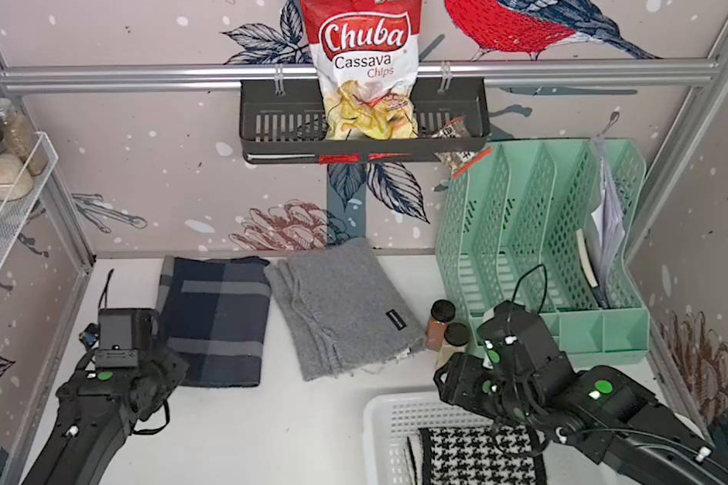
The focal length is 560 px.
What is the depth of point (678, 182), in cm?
108.5
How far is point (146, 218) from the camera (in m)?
1.229
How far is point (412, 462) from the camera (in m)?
0.865
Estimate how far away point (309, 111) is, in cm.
95.7
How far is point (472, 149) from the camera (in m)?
0.916
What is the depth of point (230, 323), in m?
1.100
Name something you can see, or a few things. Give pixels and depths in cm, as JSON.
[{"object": "grey folded scarf", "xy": [340, 308], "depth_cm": 108.8}, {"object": "aluminium frame rail", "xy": [235, 79], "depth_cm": 92.7}, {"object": "beige spice jar", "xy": [455, 339], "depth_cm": 97.0}, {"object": "red cassava chips bag", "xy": [364, 36], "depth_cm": 81.8}, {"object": "orange spice jar", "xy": [442, 312], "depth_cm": 100.7}]
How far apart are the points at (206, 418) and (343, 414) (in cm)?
24.4
